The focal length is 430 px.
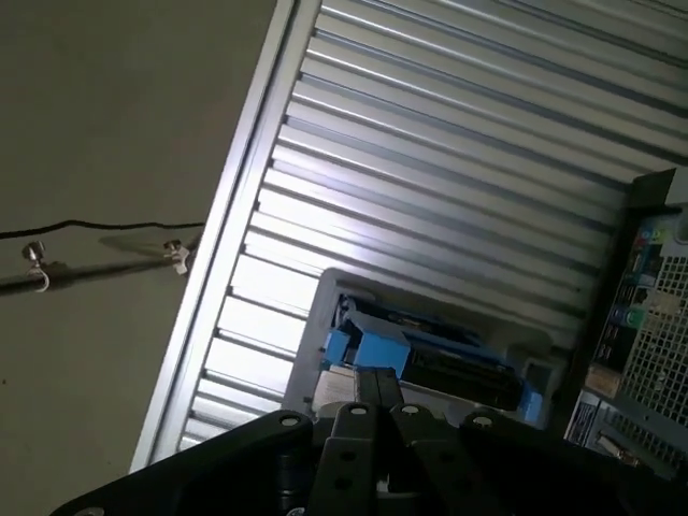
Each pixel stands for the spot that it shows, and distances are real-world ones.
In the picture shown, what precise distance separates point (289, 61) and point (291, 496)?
0.35 meters

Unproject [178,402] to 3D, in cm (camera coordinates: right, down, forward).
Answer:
(-15.1, 12.7, 38.4)

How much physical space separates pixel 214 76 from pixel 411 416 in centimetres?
123.4

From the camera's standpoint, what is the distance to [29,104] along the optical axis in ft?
3.83

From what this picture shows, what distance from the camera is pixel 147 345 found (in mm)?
1195

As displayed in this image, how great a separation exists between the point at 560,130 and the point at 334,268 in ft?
0.77

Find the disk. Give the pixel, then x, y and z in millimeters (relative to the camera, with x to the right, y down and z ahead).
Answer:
(430, 348), at (47, 47, 234)

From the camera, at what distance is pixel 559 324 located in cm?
38.3

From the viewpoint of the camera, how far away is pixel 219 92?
1.16 metres

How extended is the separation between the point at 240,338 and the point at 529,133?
0.32m

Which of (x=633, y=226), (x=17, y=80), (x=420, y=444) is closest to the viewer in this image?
(x=420, y=444)

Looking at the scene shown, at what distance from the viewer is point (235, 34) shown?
1153 mm

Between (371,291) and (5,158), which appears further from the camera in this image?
(5,158)

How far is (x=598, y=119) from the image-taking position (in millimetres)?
374

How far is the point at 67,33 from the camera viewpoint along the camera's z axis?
1.16 meters

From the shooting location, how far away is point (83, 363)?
1.20 metres

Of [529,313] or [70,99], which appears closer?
[529,313]

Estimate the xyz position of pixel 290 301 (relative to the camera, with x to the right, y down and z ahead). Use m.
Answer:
(-0.048, 0.034, 0.380)
